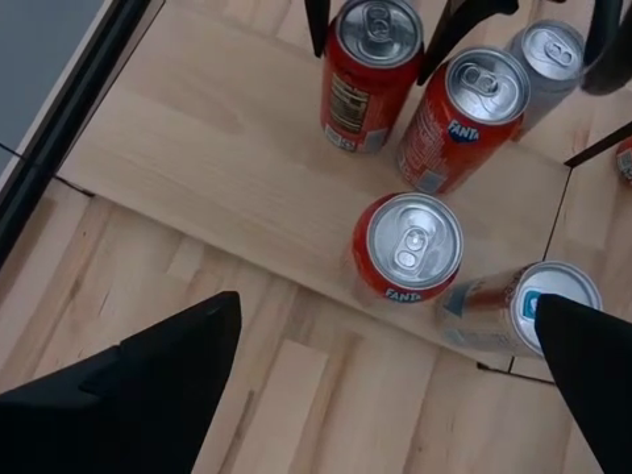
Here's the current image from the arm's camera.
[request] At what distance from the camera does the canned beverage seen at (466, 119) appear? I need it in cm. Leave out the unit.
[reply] 26.1
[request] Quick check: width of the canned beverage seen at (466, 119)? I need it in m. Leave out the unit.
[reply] 0.060
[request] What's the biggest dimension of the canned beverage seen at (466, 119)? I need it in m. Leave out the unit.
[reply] 0.123
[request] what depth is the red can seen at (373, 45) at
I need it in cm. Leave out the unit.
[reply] 26.4
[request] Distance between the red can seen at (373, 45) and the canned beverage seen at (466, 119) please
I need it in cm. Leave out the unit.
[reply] 7.4
